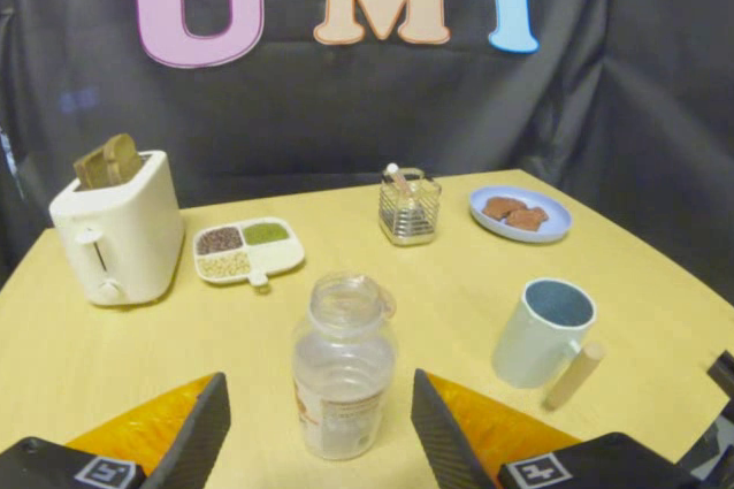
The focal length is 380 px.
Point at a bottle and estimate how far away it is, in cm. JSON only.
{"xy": [346, 338], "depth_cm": 18.9}
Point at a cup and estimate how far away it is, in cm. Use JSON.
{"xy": [525, 356], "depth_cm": 30.7}
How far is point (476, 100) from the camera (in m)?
0.868
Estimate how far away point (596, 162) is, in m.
1.046
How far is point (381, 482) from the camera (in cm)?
24.2
